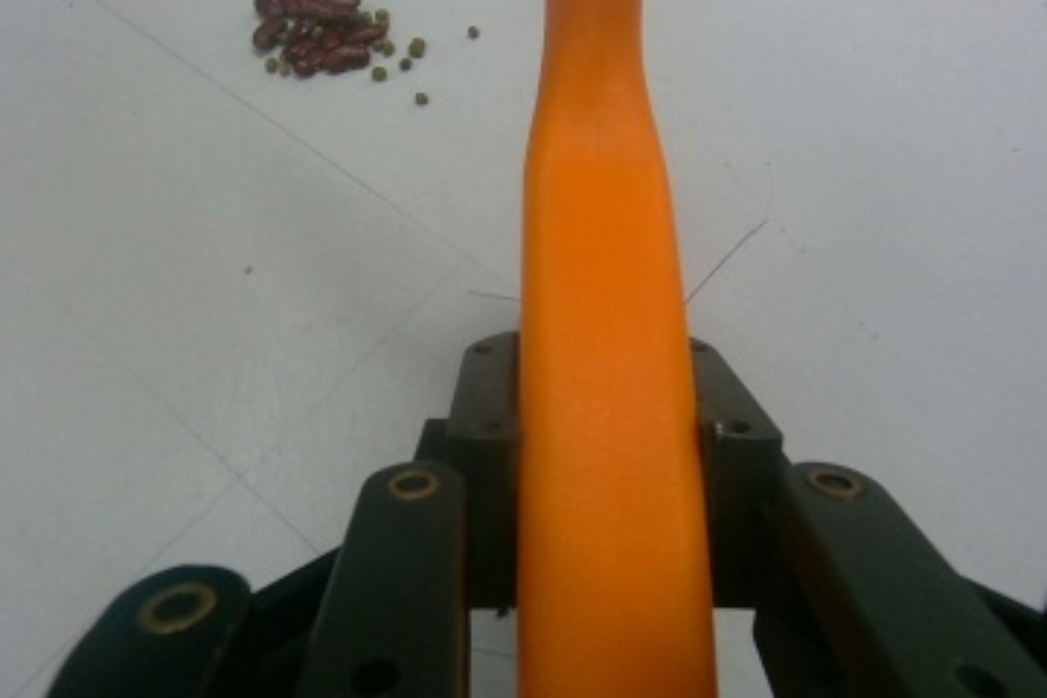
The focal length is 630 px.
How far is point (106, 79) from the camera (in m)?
0.237
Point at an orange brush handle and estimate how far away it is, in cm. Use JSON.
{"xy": [612, 583], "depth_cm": 7.1}
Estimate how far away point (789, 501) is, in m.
0.069
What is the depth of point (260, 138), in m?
0.225
